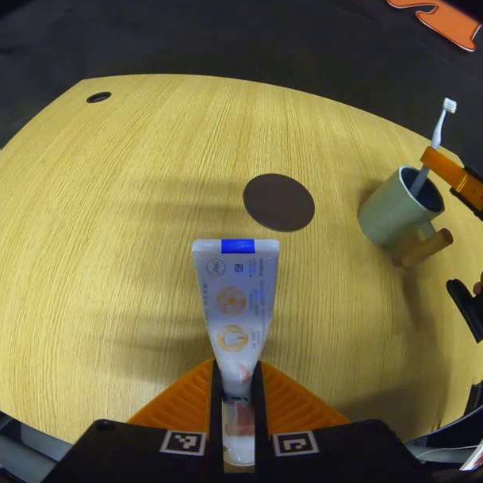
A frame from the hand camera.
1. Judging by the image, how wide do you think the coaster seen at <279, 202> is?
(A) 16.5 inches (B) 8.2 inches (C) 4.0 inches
C
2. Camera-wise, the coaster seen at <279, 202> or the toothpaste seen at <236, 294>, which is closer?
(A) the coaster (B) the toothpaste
B
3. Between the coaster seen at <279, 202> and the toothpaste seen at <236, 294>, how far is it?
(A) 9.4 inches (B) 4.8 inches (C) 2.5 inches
A
